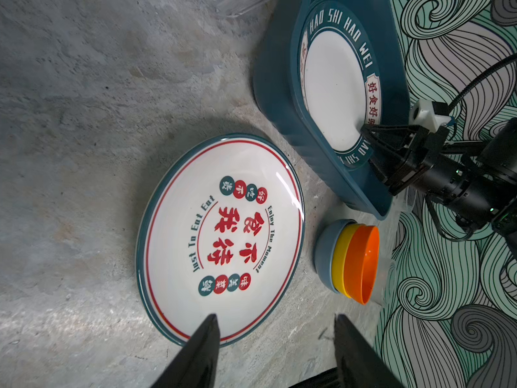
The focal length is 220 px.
Query: How far forward must the end effector still travel before its fingertips draw even with the red-lettered plate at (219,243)?
Result: 118 millimetres.
Query: How far do the fingertips need to slide left or right to match up with the red-lettered plate?
Result: 55 millimetres left.
